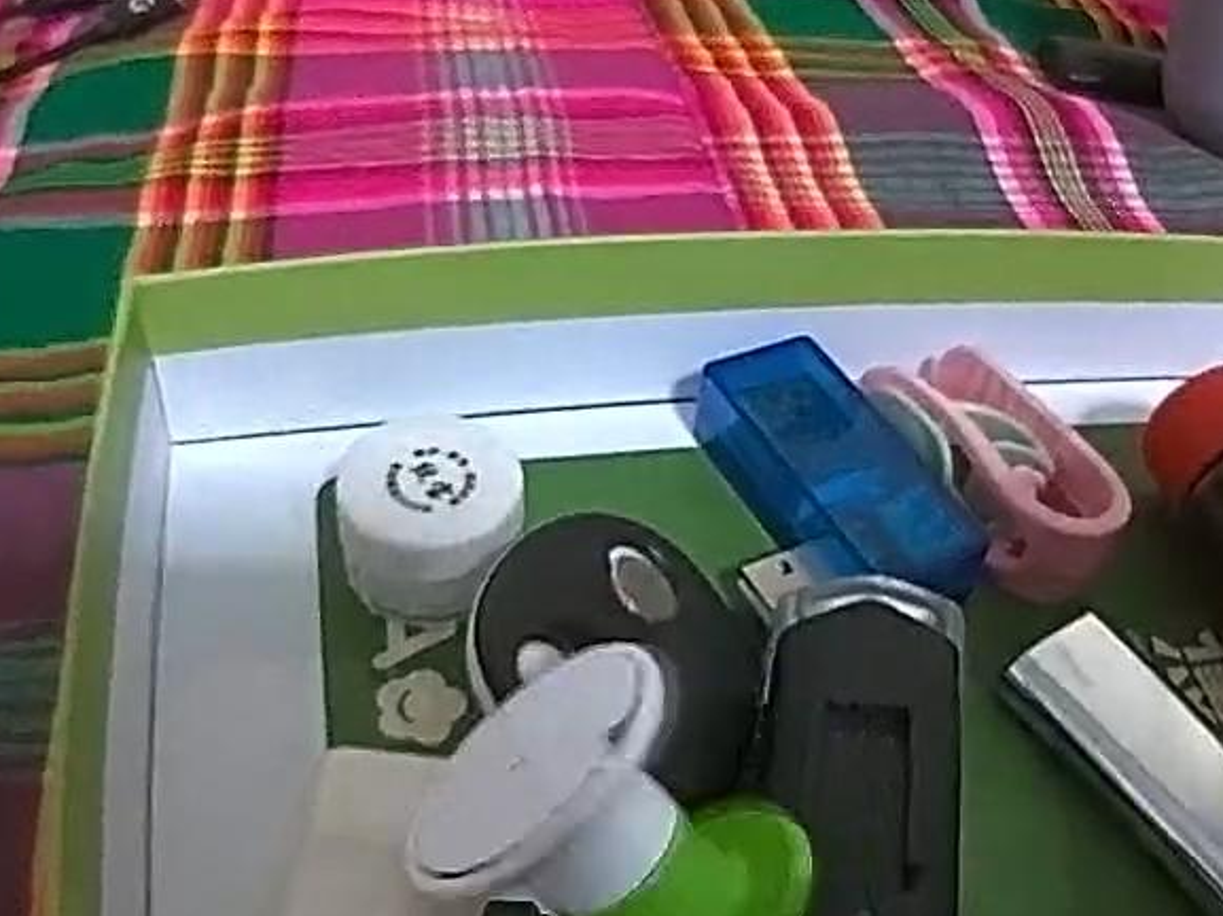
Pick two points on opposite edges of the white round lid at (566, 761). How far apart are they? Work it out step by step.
Physical size ≈ 2.7 cm
Endpoints: (416, 814), (658, 730)
Apparent size = sqrt((658 - 416)^2 + (814 - 730)^2) = 256 px
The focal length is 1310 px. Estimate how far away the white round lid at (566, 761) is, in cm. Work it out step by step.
Depth = focal length * physical size / apparent size = 1310 * 2.7 / 256 = 13.8 cm
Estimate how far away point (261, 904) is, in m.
0.157
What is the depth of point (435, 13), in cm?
32.5
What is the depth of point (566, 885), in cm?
13.4
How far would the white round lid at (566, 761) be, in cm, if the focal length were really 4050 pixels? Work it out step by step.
Depth = focal length * physical size / apparent size = 4050 * 2.7 / 256 = 42.7 cm
